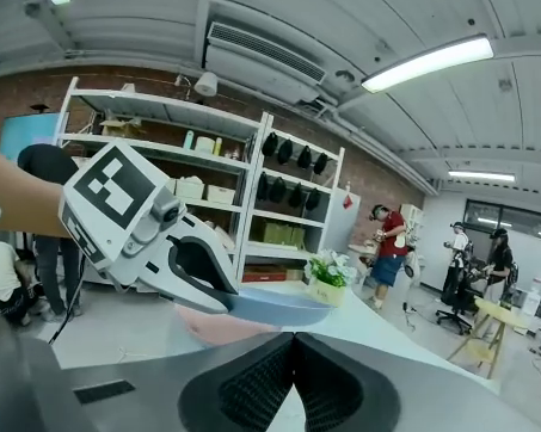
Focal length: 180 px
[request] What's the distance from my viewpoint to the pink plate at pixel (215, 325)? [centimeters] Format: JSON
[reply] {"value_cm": 37}
